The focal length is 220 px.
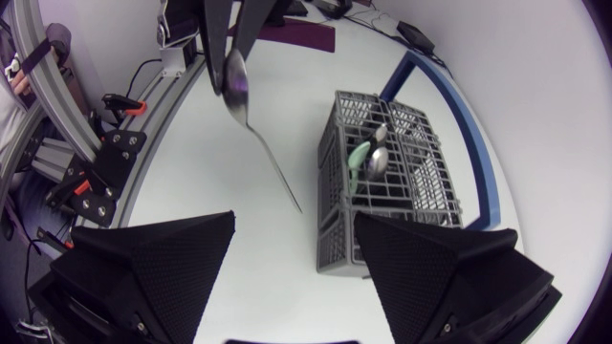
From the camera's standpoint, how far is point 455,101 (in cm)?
13.4

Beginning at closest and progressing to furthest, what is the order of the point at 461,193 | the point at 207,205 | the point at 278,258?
the point at 278,258 → the point at 207,205 → the point at 461,193

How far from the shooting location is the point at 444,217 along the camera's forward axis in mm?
194

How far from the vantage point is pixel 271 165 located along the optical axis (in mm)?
333

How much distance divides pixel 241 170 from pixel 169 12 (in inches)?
12.64

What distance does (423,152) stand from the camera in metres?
0.24

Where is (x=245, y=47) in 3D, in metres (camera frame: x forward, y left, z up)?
(0.091, 0.025, 0.054)

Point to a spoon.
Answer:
(259,139)

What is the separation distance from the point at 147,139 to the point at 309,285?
0.32 metres

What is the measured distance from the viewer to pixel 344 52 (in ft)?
1.97

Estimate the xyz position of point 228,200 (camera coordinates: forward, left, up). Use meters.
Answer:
(0.290, 0.097, -0.055)

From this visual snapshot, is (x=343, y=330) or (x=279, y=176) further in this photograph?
(x=279, y=176)

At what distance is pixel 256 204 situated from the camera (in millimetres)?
294

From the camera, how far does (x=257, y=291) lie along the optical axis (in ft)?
0.75

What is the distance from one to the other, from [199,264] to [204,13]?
10.9cm

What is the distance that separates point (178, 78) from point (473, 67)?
3.193 ft

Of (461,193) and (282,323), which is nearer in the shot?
(282,323)

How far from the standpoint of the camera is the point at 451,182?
215 millimetres
